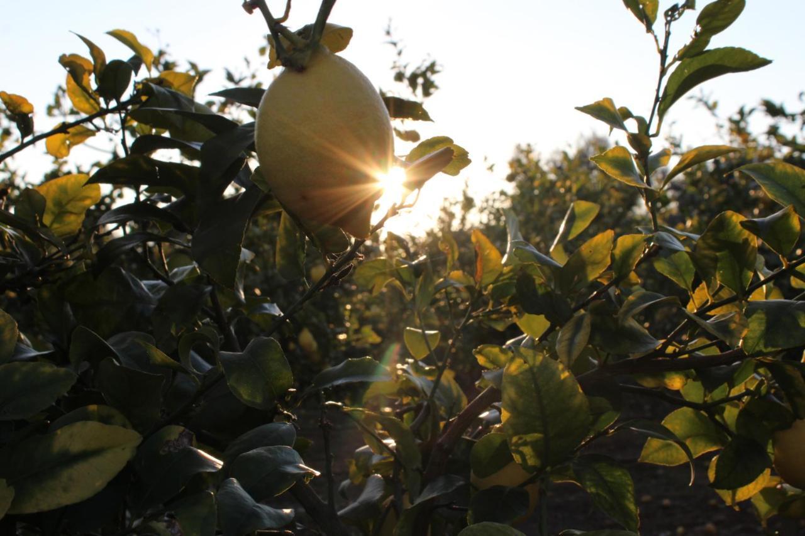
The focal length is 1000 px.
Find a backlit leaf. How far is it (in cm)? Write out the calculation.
Pixel: (707, 71)
Edges: (663, 92), (753, 52)
Apparent span = √((753 - 663)² + (92 - 52)²) = 98 px
Physical span ≈ 6.6 cm
Distance from the camera = focal length · physical span / apparent span = 1000 · 6.6 / 98 = 67.3 cm
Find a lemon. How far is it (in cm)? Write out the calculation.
Pixel: (325, 142)
Edges: (312, 54), (344, 230)
Apparent span = √((344 - 312)² + (230 - 54)²) = 179 px
Physical span ≈ 8.9 cm
Distance from the camera = focal length · physical span / apparent span = 1000 · 8.9 / 179 = 49.7 cm
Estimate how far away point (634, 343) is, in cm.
63.4
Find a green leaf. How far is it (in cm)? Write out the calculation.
Pixel: (542, 410)
Edges: (529, 349), (551, 464)
Apparent span = √((551 - 529)² + (464 - 349)²) = 117 px
Physical span ≈ 7.0 cm
Distance from the camera = focal length · physical span / apparent span = 1000 · 7.0 / 117 = 59.8 cm
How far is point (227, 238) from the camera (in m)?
0.53
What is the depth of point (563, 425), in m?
0.60
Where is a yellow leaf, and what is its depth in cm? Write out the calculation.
Pixel: (68, 202)
Edges: (51, 229), (85, 175)
Apparent span = √((85 - 51)² + (229 - 175)²) = 64 px
Physical span ≈ 4.9 cm
Distance from the camera = focal length · physical span / apparent span = 1000 · 4.9 / 64 = 76.6 cm
